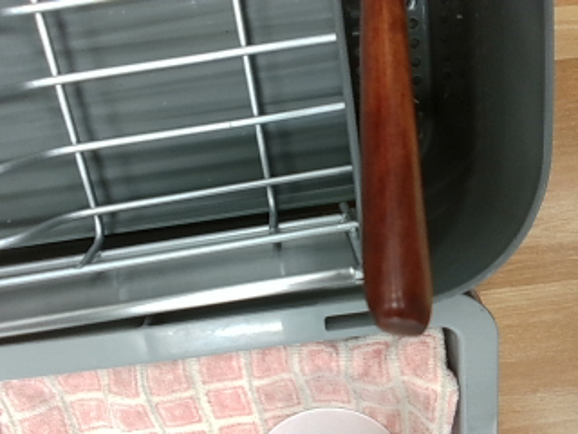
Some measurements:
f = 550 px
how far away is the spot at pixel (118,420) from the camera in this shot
10.0 inches
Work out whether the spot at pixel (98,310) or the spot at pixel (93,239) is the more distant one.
The spot at pixel (93,239)
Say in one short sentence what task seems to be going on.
It may be placing a wooden-handled utensil in a dish rack or taking it out, but one photo can't confirm that.
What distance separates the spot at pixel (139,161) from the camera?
10.8 inches
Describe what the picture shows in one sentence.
A metal wire rack sits in a grey plastic holder beside a dark grey bin with a reddish-brown wooden handle in it, with a pink and white checked cloth below and a wood-look surface to the right.
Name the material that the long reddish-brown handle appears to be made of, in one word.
Wood
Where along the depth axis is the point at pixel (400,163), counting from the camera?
3.9 inches
